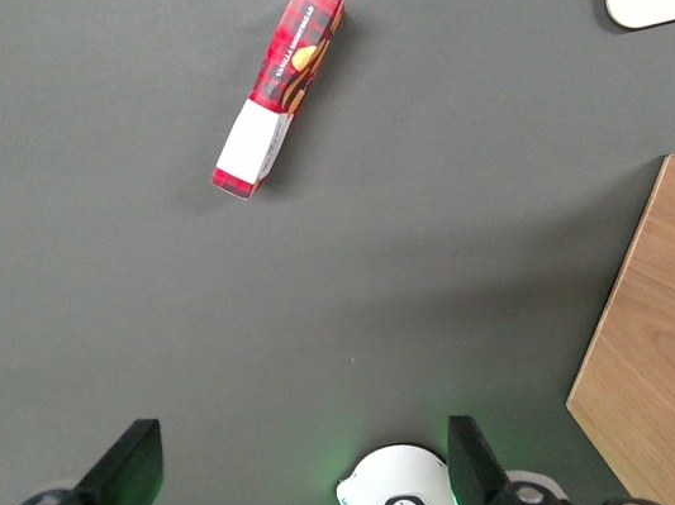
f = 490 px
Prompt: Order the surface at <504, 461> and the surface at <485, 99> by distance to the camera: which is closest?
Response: The surface at <485, 99>.

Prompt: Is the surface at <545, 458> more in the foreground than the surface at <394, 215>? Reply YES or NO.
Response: NO.

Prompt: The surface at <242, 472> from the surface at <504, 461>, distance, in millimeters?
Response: 382 mm.

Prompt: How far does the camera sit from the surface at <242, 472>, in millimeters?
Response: 710 mm.

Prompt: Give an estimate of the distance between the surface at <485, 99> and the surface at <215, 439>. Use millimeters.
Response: 571 mm.

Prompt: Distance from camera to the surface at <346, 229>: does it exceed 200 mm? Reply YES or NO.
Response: YES.

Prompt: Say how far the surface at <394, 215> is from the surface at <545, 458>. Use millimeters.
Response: 427 mm.

